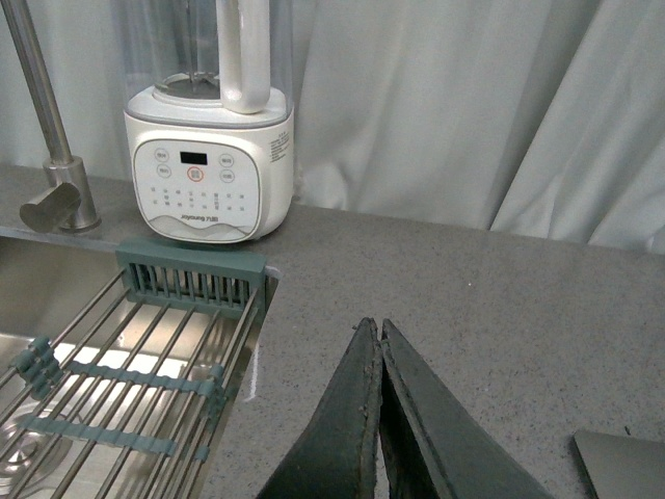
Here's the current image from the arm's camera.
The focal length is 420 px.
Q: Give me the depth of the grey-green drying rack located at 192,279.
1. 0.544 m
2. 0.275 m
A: 1
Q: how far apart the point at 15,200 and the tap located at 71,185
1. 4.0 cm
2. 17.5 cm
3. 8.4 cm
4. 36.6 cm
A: 2
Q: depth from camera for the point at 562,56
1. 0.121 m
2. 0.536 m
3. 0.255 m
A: 2
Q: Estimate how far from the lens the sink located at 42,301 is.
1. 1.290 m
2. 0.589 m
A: 2
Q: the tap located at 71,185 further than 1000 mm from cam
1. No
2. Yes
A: 1
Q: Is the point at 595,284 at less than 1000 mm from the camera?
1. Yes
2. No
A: 1
